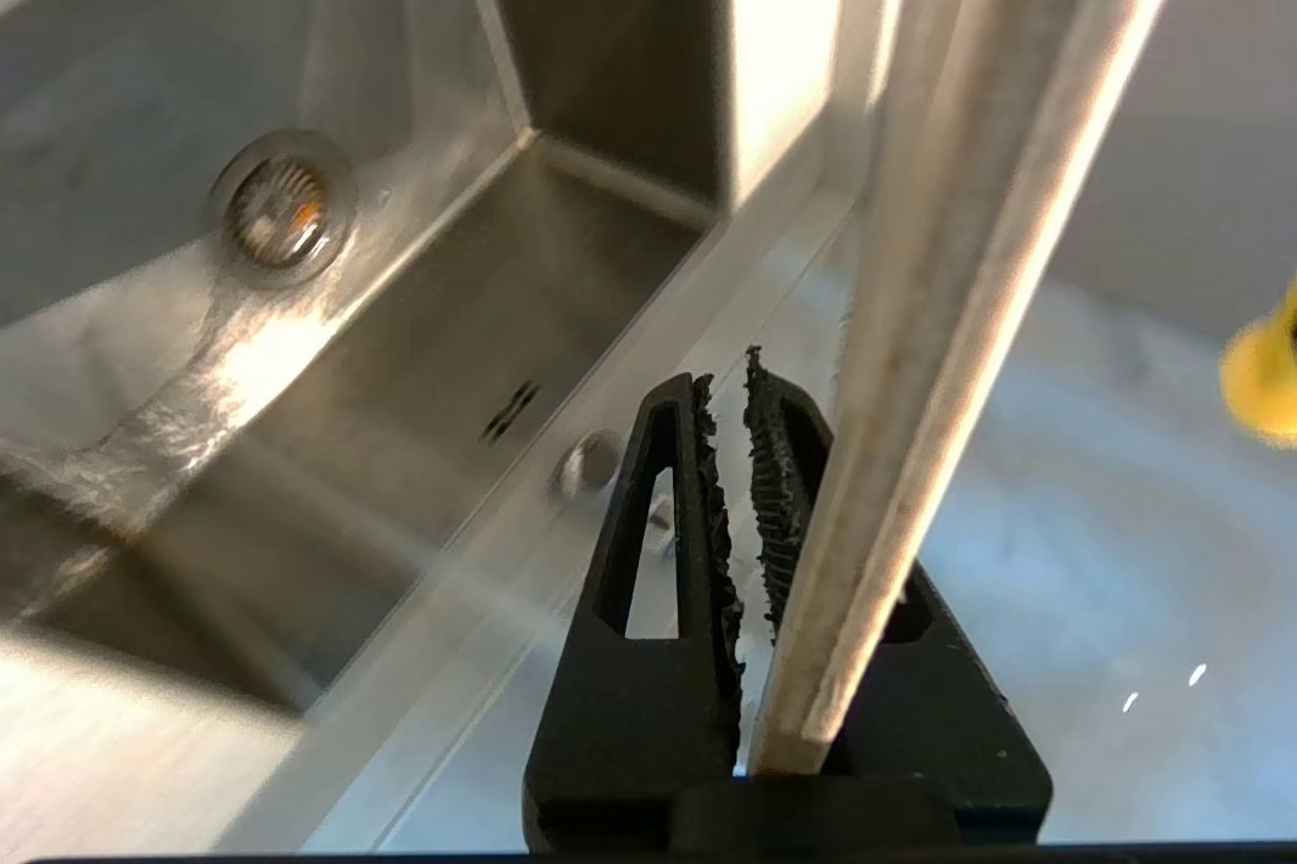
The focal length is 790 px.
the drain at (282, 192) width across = 11 centimeters
